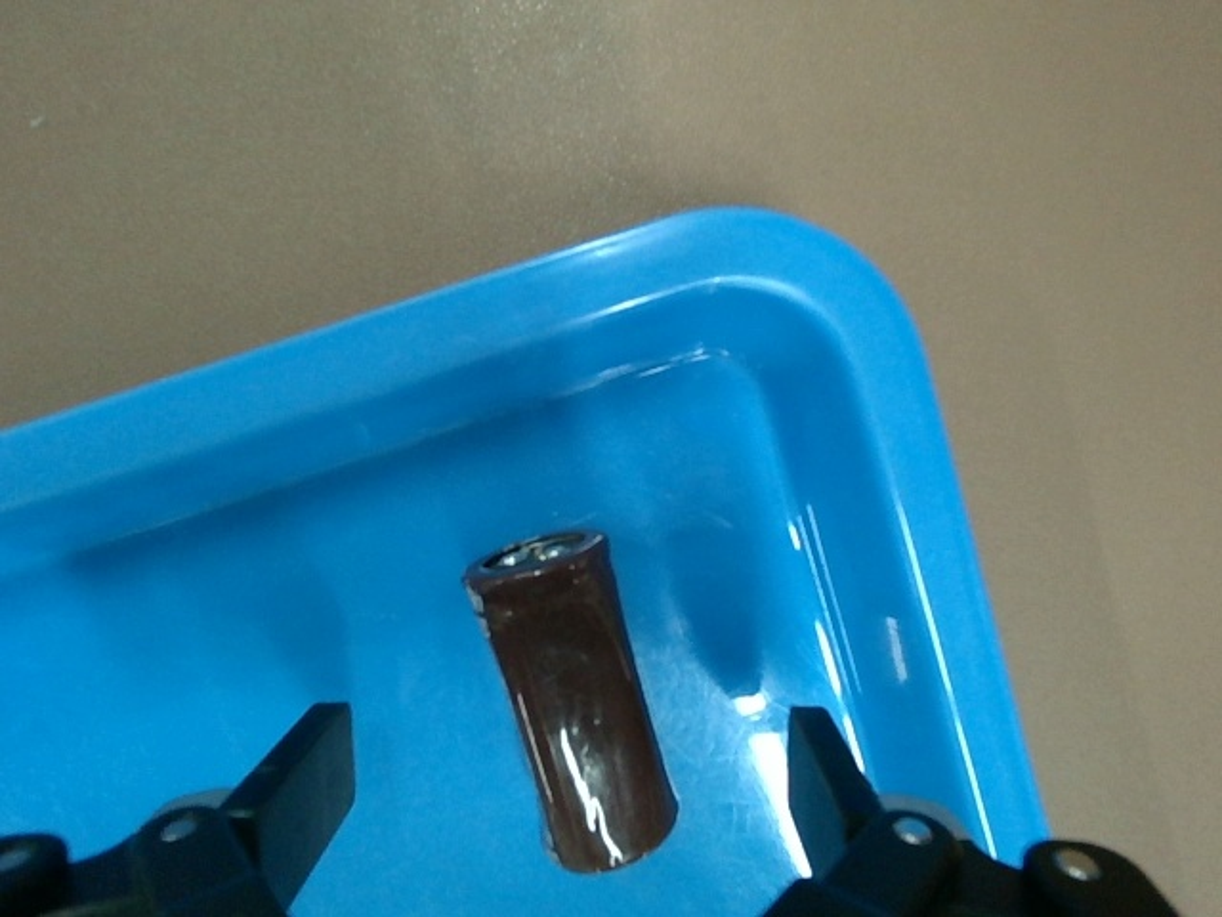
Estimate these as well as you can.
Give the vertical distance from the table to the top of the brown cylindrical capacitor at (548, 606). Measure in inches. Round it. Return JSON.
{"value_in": 1}
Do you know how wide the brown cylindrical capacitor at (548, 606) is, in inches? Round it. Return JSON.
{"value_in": 1}
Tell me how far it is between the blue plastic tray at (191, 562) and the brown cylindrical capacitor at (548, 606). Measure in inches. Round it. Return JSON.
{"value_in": 3}
